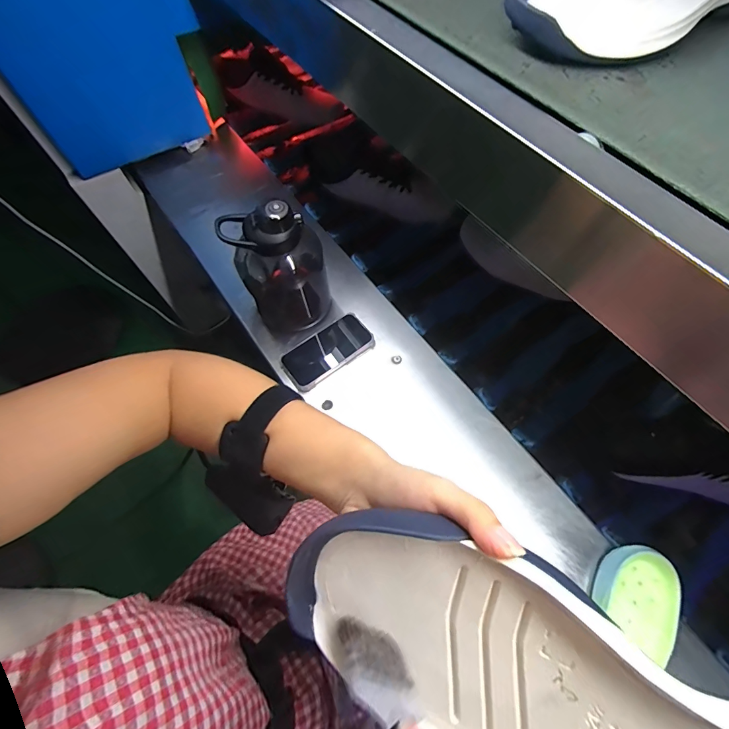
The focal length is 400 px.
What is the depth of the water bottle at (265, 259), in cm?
61.6
